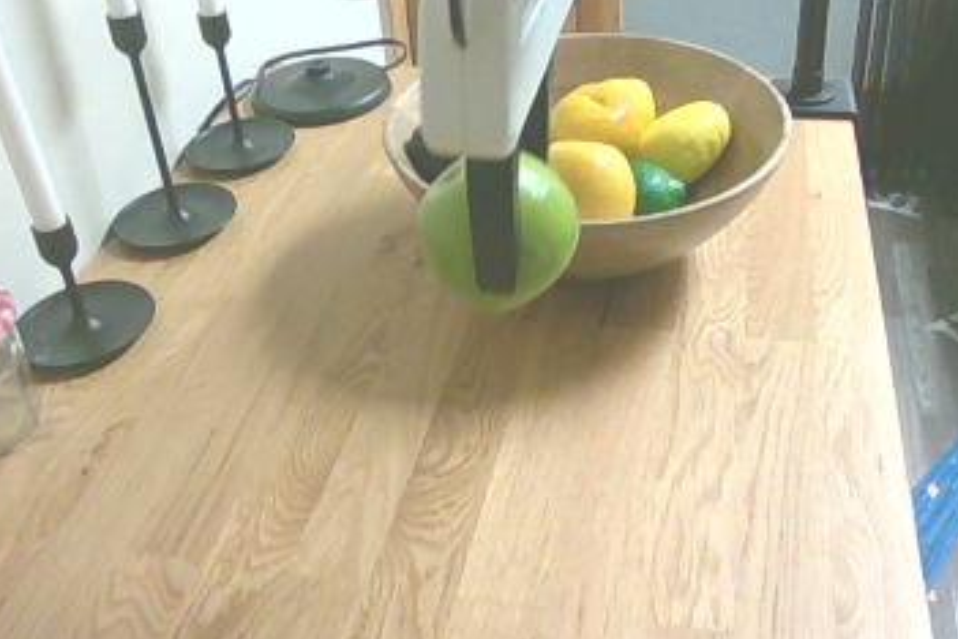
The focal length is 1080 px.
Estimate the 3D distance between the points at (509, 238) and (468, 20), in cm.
14.2
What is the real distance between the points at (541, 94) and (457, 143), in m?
0.135
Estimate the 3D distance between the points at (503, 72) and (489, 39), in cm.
1.3
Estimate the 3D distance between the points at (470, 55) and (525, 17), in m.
0.046
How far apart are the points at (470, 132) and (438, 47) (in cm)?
3.5
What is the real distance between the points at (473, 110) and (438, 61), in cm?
2.3
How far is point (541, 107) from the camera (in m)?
0.545
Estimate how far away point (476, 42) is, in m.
0.393
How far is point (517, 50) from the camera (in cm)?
40.6
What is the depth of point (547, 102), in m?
0.543
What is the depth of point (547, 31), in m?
0.473
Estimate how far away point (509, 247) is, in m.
0.503
